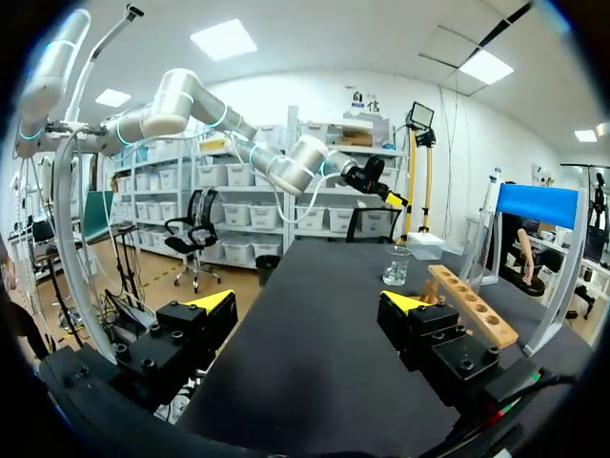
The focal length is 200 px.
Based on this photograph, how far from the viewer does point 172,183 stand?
82.48 inches

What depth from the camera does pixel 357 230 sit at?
1976 millimetres

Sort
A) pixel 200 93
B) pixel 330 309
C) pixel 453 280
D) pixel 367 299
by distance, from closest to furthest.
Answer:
pixel 453 280 < pixel 330 309 < pixel 367 299 < pixel 200 93

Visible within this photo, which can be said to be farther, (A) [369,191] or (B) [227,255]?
(B) [227,255]

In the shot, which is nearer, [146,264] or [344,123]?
[344,123]

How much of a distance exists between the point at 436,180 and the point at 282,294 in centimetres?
258.9

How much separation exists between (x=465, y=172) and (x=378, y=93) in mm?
1622

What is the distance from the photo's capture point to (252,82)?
2252 millimetres

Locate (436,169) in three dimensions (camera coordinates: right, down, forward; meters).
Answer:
(1.662, -0.707, 2.186)

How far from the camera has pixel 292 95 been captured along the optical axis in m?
2.24

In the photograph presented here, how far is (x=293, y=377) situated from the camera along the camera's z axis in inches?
7.52

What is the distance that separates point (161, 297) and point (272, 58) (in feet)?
9.71

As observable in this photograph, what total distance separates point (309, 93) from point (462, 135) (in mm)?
2241

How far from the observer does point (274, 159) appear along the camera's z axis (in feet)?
1.88

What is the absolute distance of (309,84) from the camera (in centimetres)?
218.9

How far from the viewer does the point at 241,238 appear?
7.569ft

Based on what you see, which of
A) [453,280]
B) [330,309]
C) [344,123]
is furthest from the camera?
[344,123]

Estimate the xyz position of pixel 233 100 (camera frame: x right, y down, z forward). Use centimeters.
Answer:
(-107.7, -174.1, 232.5)

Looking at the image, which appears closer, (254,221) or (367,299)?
(367,299)

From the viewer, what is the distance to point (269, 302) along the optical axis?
0.36 meters

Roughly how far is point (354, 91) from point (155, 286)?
10.720ft

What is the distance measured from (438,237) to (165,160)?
3788 millimetres

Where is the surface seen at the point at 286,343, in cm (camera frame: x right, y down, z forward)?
(-3.3, 17.4, 25.5)
